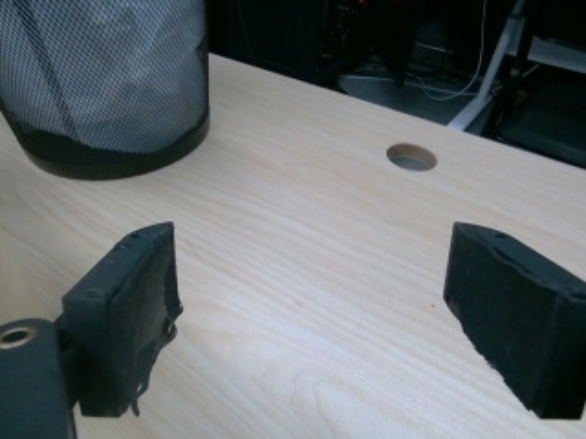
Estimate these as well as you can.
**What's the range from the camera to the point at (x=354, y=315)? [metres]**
About 0.260 m.

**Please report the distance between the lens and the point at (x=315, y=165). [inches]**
Depth: 15.0 in.

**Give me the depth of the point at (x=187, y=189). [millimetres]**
Somewhere near 345 mm.

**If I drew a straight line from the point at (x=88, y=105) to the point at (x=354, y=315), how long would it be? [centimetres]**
25.3 cm or so.

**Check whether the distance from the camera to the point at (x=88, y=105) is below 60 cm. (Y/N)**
Y

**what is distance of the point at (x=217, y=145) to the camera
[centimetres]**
39.7 cm.

